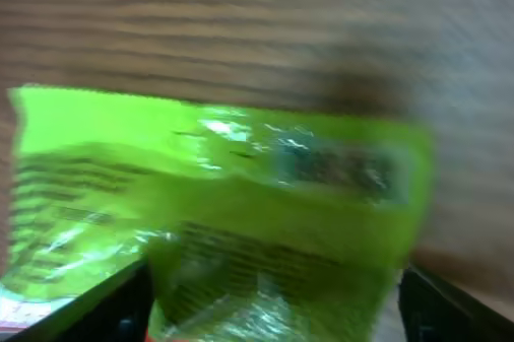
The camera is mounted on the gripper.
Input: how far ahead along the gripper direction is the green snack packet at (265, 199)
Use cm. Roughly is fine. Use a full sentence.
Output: Along where the gripper points, the separation between its tips and the green snack packet at (265, 199) is 2 cm.
